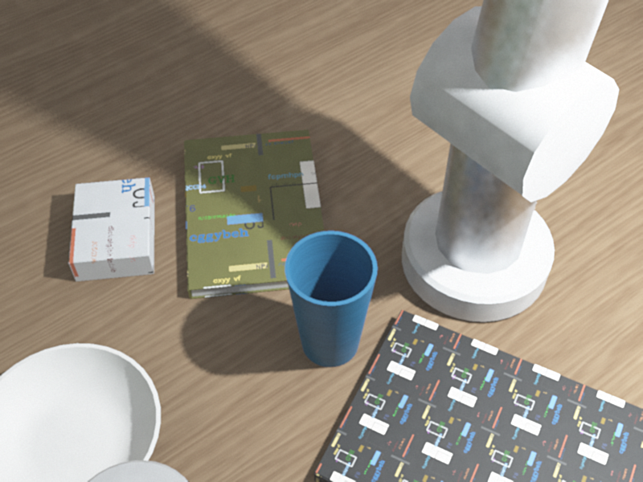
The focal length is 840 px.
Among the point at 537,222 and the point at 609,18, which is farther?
the point at 609,18

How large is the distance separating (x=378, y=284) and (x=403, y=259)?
31 millimetres

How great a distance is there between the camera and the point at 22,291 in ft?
2.37

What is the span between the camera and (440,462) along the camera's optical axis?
61.1 centimetres

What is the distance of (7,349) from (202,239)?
0.18 meters

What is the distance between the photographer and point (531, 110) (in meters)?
0.53

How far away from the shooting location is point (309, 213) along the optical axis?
75.6 centimetres

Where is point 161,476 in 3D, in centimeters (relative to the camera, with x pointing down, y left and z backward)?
(14.2, 9.6, -50.3)

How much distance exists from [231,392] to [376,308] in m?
0.14

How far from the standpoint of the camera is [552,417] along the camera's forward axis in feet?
2.08

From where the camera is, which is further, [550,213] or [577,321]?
[550,213]

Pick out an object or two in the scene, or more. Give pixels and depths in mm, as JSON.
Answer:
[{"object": "book", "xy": [247, 210], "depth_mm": 758}, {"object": "box", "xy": [112, 230], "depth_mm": 727}, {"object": "cup", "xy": [330, 280], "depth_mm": 663}]

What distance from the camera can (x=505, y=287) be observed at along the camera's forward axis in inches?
26.75

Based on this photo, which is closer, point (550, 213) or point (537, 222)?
point (537, 222)

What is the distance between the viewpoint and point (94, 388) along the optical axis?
25.80 inches

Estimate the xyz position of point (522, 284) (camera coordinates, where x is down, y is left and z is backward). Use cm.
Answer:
(3.6, -16.4, -68.1)

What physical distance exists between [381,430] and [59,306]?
293mm

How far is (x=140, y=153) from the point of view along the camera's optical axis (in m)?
0.82
